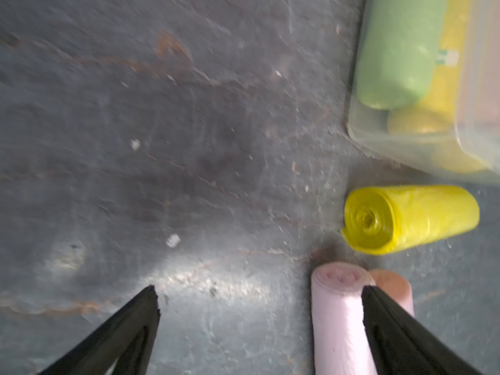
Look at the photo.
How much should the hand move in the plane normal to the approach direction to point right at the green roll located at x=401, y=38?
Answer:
Jog 3.9 in to the right and 4.1 in up.
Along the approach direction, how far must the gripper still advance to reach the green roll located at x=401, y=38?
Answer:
It's 4.2 in.
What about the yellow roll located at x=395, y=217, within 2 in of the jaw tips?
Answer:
no
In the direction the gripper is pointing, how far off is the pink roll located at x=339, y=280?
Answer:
1.9 in ahead.
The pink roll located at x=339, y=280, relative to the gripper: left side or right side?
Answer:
That's right.
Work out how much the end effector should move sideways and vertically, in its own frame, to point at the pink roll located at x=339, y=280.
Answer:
The sideways and vertical offset from the gripper's axis to the pink roll located at x=339, y=280 is 2.4 in to the right and 1.8 in down.
